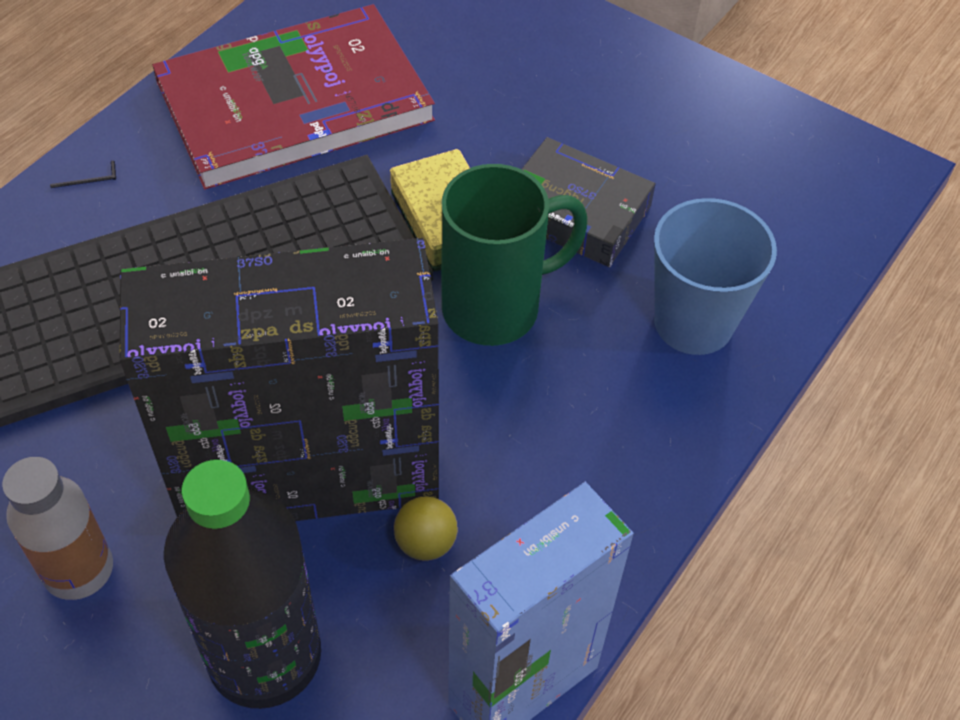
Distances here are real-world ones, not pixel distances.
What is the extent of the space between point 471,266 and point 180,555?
0.30 m

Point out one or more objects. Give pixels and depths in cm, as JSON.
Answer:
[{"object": "book", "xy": [291, 95], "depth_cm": 100.9}, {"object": "ball", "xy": [425, 528], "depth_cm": 76.5}]

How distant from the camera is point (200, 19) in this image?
6.747 ft

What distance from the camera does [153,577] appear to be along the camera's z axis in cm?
78.3

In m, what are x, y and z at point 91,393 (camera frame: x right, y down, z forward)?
(-0.266, 0.023, 0.855)

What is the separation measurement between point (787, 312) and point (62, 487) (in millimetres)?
519

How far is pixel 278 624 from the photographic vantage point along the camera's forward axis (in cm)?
65.6

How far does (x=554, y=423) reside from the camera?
2.810 ft

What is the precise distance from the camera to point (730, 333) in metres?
0.88

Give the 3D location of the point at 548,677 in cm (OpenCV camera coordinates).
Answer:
(3.8, 17.7, 69.6)

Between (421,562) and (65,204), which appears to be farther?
(65,204)

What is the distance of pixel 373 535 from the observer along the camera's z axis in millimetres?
804

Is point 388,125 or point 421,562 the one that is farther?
point 388,125

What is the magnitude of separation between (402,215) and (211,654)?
1.318 ft

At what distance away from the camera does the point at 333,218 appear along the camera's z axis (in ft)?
3.07

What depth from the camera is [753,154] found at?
39.78 inches

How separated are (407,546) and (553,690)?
0.411 ft

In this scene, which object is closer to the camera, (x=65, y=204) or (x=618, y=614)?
(x=618, y=614)
